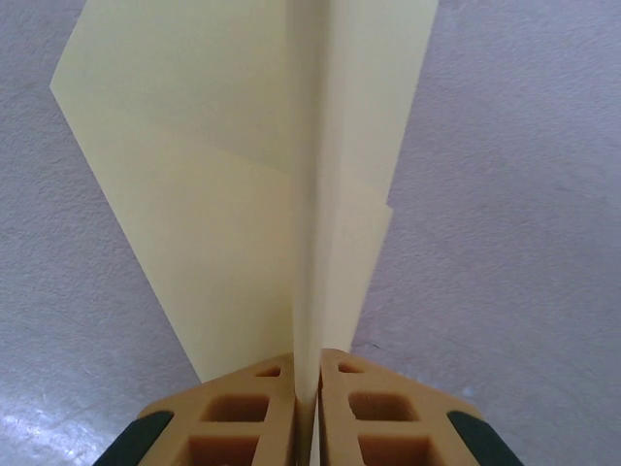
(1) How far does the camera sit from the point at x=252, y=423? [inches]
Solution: 2.4 in
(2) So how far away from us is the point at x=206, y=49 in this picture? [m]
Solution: 0.109 m
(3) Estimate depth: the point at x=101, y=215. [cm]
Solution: 10.0 cm
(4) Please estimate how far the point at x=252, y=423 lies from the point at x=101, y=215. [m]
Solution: 0.070 m
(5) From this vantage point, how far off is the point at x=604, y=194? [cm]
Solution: 12.9 cm
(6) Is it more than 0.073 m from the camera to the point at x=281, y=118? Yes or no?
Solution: yes
